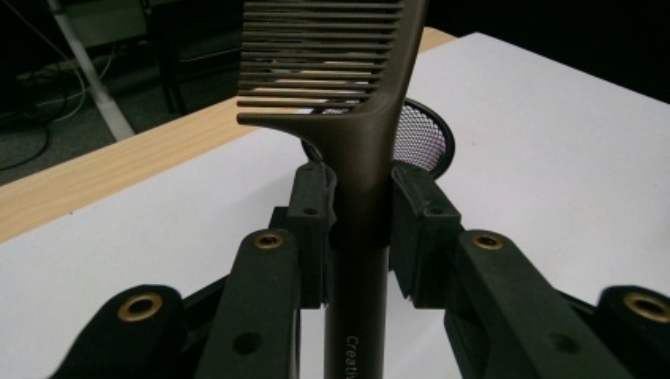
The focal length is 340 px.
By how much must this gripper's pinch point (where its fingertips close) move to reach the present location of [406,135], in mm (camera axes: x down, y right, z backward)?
(-40, 40, -129)

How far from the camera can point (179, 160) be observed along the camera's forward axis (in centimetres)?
35.1

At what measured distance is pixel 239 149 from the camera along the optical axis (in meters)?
0.336

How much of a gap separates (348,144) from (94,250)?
247mm

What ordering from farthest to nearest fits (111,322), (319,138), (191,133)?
1. (191,133)
2. (319,138)
3. (111,322)

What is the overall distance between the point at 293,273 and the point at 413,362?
180 millimetres

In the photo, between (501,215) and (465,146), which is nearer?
(501,215)

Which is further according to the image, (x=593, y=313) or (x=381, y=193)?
(x=381, y=193)

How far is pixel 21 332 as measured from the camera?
0.691ft

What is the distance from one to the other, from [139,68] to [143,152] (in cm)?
162.4

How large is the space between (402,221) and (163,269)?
21.4 centimetres

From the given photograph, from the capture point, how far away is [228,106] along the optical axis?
1.379 feet

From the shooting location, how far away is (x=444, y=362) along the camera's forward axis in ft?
0.688

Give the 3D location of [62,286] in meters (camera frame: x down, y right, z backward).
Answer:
(0.066, -0.186, -0.232)

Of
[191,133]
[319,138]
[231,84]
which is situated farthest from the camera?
[231,84]

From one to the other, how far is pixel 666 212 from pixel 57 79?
2087mm

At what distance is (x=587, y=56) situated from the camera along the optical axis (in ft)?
3.058

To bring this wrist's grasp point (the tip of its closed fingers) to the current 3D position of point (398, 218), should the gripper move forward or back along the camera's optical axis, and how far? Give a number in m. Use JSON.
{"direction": "back", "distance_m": 0.017}

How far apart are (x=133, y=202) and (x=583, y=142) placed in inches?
17.65

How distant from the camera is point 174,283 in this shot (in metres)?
0.237

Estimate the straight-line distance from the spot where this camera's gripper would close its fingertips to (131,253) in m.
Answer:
0.218

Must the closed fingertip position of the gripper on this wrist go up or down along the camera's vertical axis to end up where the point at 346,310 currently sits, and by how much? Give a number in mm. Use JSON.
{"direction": "down", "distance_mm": 33}

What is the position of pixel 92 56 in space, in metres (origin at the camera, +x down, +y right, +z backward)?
(-0.629, -1.141, -1.597)

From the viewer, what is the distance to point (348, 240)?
0.100 meters

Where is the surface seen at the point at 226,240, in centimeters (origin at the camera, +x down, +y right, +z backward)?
(3.9, -8.3, -26.4)

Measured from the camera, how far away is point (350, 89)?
9.8 centimetres

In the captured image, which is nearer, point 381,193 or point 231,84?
point 381,193
